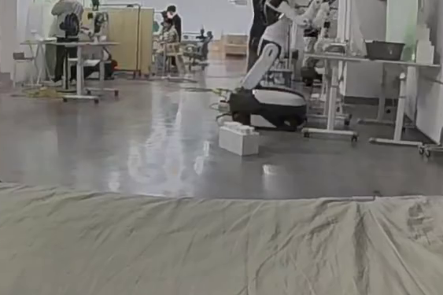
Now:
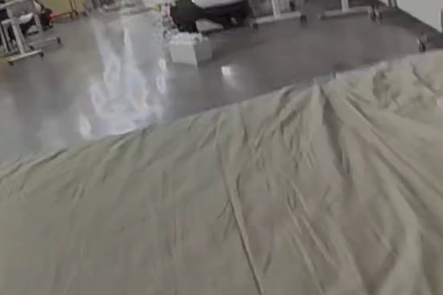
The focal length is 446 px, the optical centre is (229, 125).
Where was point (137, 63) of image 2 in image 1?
[182, 138]
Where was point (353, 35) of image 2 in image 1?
[399, 165]
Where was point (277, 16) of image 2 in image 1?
[329, 130]
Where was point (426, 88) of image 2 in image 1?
out of view
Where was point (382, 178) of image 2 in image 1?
out of view
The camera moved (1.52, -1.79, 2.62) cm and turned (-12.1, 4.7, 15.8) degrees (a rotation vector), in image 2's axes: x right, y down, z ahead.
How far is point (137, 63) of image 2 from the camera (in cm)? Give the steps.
Match in image 1: (182, 138)
Lens distortion: small
Without the rotation = (182, 138) rotated by (12.1, -4.7, -15.8) degrees = (136, 62)
Parallax in x = 136 − 137 = -1 px, too small to triangulate
Depth ≈ 366.2 cm
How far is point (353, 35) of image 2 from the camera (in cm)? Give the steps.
Match in image 1: (399, 165)
Lens distortion: too large to triangulate
Depth ≈ 310.5 cm
